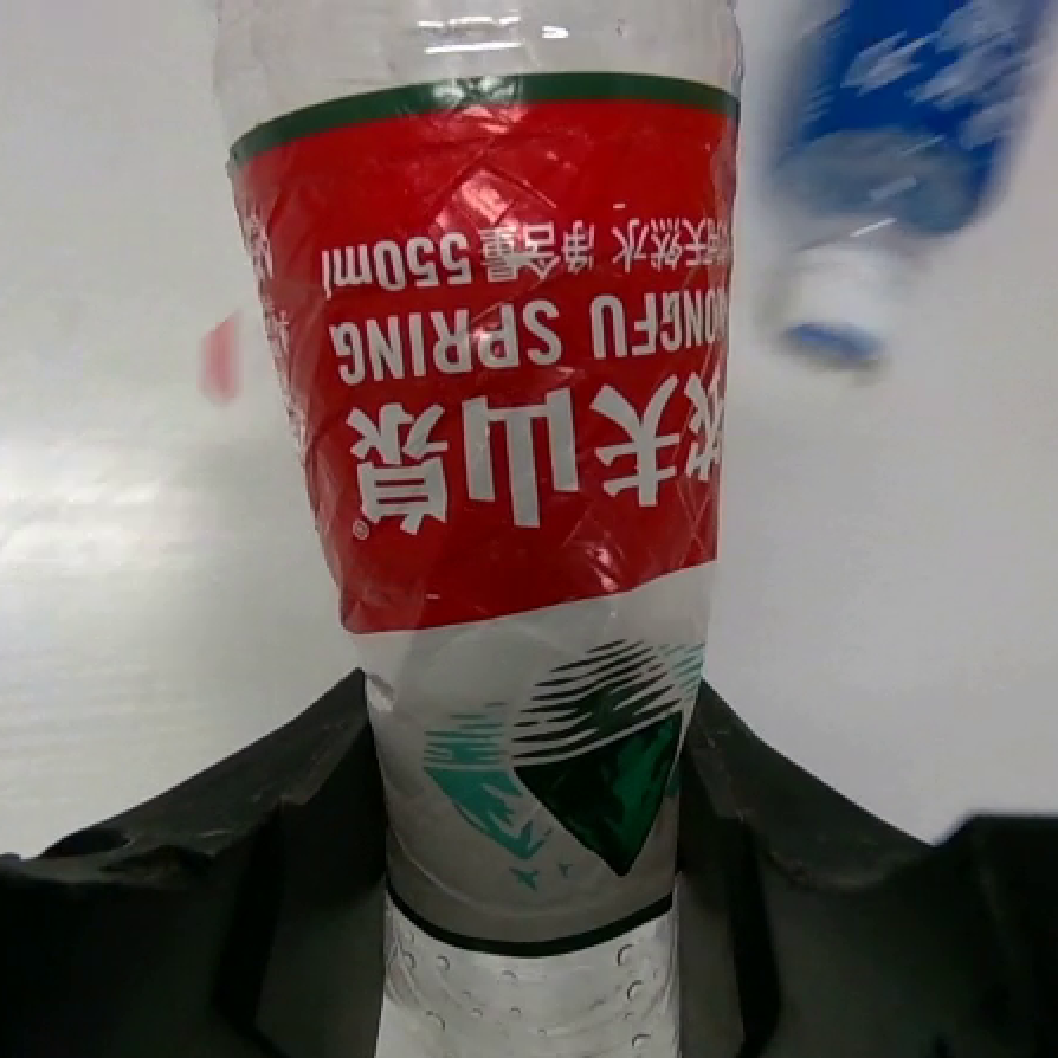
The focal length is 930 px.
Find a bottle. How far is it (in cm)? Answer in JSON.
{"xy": [914, 88], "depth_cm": 22.6}
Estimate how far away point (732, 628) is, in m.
0.281
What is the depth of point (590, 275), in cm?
9.0
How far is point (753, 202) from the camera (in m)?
0.273
